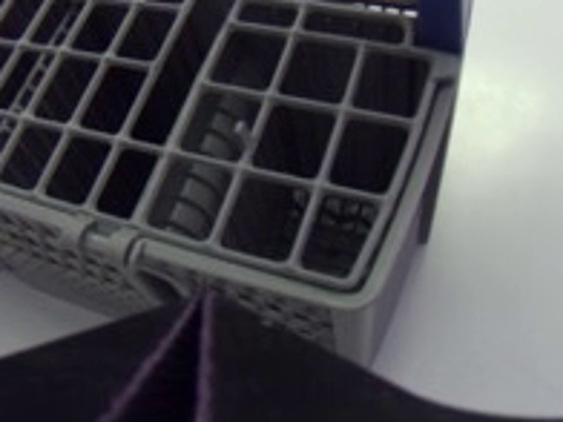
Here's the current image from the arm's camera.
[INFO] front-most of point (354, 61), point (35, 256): Point (354, 61).
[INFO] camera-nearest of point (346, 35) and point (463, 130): Point (346, 35).
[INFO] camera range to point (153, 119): 15.7 centimetres.
